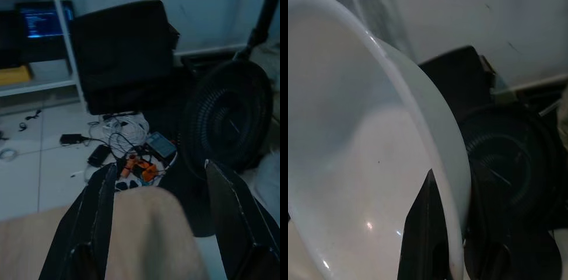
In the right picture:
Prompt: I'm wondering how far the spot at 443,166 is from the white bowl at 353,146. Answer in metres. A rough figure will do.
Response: about 0.11 metres

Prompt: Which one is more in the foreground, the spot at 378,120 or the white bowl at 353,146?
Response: the spot at 378,120

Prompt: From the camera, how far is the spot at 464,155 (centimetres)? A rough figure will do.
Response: about 8 centimetres

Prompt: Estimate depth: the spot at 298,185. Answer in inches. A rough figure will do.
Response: about 6 inches

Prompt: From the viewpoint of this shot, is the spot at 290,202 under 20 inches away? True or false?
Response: true

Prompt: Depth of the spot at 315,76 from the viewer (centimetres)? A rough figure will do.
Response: about 13 centimetres

